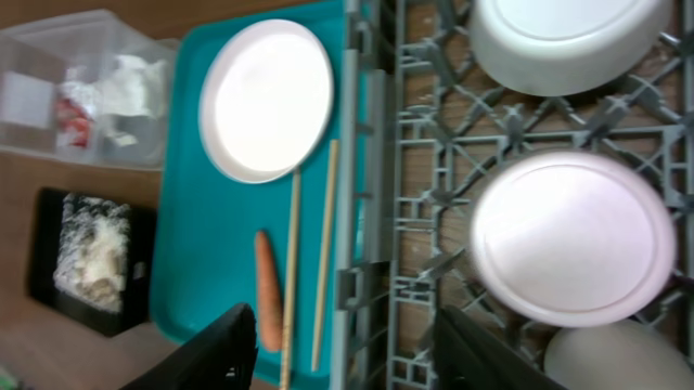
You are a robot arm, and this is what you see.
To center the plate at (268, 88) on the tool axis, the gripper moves nine centimetres to the left and one centimetre up.
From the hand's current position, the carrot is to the left.
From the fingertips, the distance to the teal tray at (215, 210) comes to thirty-nine centimetres.
